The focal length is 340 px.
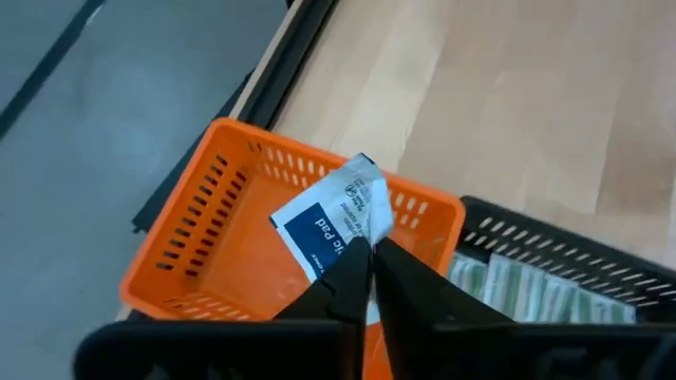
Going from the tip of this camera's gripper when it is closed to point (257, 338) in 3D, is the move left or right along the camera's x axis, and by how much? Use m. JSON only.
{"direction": "left", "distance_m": 0.019}

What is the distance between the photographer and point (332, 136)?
0.253m

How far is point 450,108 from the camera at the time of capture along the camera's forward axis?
0.259 metres

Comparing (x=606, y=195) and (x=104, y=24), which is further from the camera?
(x=104, y=24)

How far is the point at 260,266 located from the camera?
0.224 meters

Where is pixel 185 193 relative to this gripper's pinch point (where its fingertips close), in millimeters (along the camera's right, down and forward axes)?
(-96, -19, 79)

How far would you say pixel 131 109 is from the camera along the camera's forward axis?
974 mm

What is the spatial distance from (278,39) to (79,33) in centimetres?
115.6

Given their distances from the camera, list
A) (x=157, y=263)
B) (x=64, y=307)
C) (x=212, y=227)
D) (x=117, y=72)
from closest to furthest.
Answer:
(x=157, y=263)
(x=212, y=227)
(x=64, y=307)
(x=117, y=72)

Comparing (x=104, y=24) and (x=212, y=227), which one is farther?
(x=104, y=24)

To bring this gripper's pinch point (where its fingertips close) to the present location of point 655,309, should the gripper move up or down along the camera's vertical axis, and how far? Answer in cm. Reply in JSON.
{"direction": "down", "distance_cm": 5.0}

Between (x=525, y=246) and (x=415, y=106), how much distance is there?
126 millimetres

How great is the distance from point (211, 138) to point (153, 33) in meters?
1.094

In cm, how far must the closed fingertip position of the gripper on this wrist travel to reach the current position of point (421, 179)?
14.5

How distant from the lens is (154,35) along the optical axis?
104.4 centimetres

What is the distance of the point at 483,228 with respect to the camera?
200 millimetres

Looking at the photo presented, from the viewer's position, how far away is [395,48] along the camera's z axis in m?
0.275

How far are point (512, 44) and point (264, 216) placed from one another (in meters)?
0.239

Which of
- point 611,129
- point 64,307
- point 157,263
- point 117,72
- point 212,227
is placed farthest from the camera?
point 117,72

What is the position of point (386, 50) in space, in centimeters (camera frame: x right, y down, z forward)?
(3.6, -11.6, 27.4)

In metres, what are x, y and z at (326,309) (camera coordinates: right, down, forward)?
(-0.002, 0.021, 0.061)

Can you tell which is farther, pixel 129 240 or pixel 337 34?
pixel 129 240

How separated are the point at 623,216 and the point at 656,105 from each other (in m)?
0.098

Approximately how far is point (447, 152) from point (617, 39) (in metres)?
0.178

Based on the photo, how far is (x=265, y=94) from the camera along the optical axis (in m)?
0.245

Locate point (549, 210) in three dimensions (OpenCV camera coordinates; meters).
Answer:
(0.145, 0.011, 0.236)

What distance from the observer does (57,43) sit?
103.8 cm
